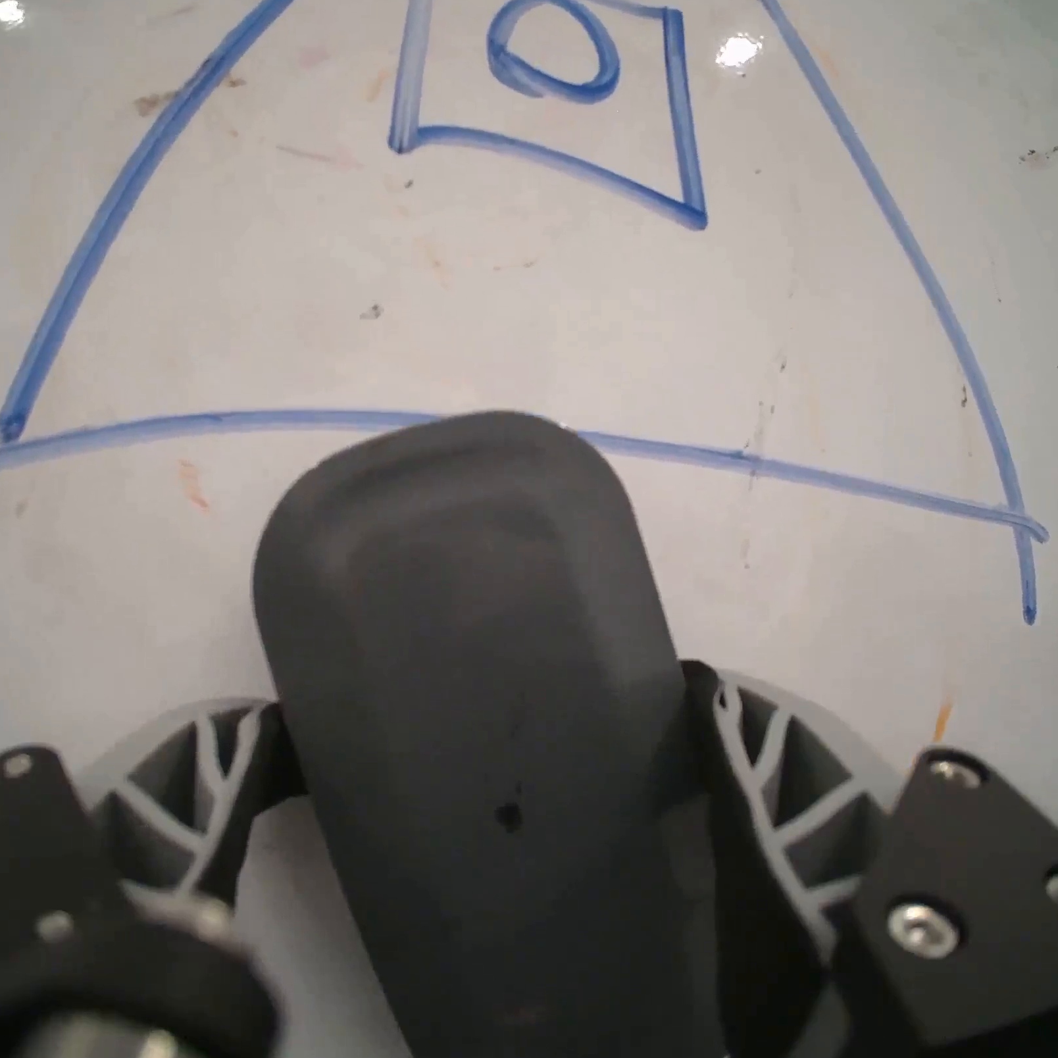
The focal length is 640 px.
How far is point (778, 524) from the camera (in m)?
0.124
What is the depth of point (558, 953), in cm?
8.8
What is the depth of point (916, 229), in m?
0.131
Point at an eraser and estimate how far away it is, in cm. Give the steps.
Location: (463, 656)
Opposite edges: (325, 843), (692, 708)
Size in the image = sqrt((692 - 325)**2 + (843 - 708)**2) = 391 px
Real size ~ 5.9 cm
Distance from the camera = focal length * real size / size in the image = 640 * 5.9 / 391 = 9.7 cm
